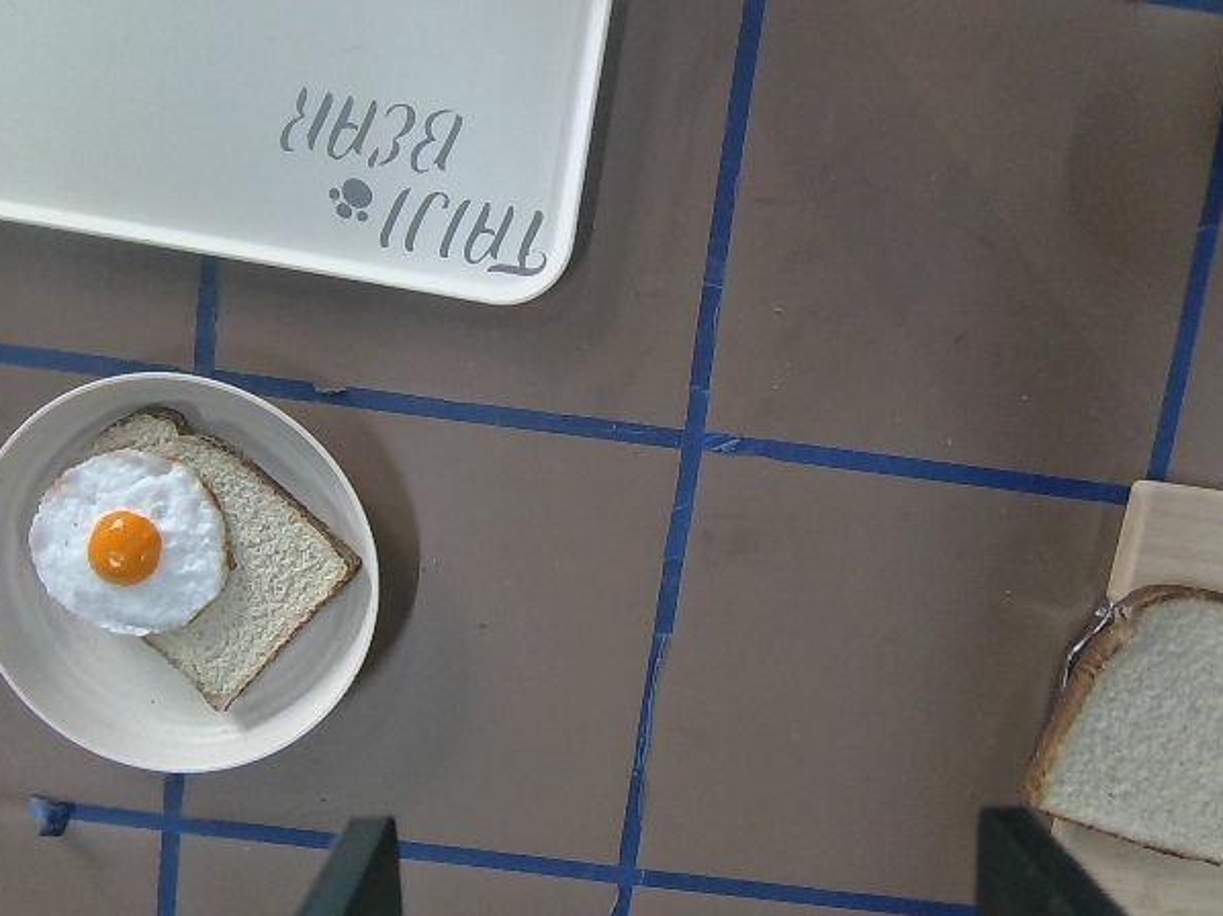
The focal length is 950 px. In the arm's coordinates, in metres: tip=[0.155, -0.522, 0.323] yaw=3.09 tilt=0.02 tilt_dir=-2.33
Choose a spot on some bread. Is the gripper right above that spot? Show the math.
Bread: at (1150, 745)
Going straight down, the gripper lands at: (628, 544)
Gap right in the image ≈ 0.262 m
Gap up in the image ≈ -0.107 m
Image right, in the arm's axes = (cos(yaw), sin(yaw)) = (cos(3.09), sin(3.09)) = (-0.999, 0.052)
Image up, in the arm's axes = (-sin(yaw), cos(yaw)) = (-0.052, -0.999)
Move = gap right * image right + gap up * image up = 0.262 * (-0.999, 0.052) + (-0.107) * (-0.052, -0.999) = (-0.256, 0.121) m
New position = tip + move = (0.155, -0.522) + (-0.256, 0.121) = (-0.101, -0.401) m
Distance to move = sqrt((-0.256)^2 + 0.121^2) = 0.283 m
Lined up (within 0.02 m)? 0.283 >= 0.02, so no
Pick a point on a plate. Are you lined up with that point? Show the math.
Plate: at (105, 690)
Going straight down, the gripper lands at: (628, 544)
Gap right in the image ≈ -0.270 m
Gap up in the image ≈ -0.068 m
Image right, in the arm's axes = (cos(yaw), sin(yaw)) = (cos(3.09), sin(3.09)) = (-0.999, 0.052)
Image up, in the arm's axes = (-sin(yaw), cos(yaw)) = (-0.052, -0.999)
Move = gap right * image right + gap up * image up = -0.270 * (-0.999, 0.052) + (-0.068) * (-0.052, -0.999) = (0.273, 0.054) m
New position = tip + move = (0.155, -0.522) + (0.273, 0.054) = (0.428, -0.468) m
Distance to move = sqrt(0.273^2 + 0.054^2) = 0.278 m
Lined up (within 0.02 m)? 0.278 >= 0.02, so no
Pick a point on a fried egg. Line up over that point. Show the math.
Fried egg: at (127, 530)
Going straight down, the gripper lands at: (628, 544)
Gap right in the image ≈ -0.236 m
Gap up in the image ≈ 0.018 m
Image right, in the arm's axes = (cos(yaw), sin(yaw)) = (cos(3.09), sin(3.09)) = (-0.999, 0.052)
Image up, in the arm's axes = (-sin(yaw), cos(yaw)) = (-0.052, -0.999)
Move = gap right * image right + gap up * image up = -0.236 * (-0.999, 0.052) + 0.018 * (-0.052, -0.999) = (0.235, -0.030) m
New position = tip + move = (0.155, -0.522) + (0.235, -0.030) = (0.390, -0.552) m
Distance to move = sqrt(0.235^2 + (-0.030)^2) = 0.237 m
Lined up before moving (within 0.02 m)? 0.237 >= 0.02, so no
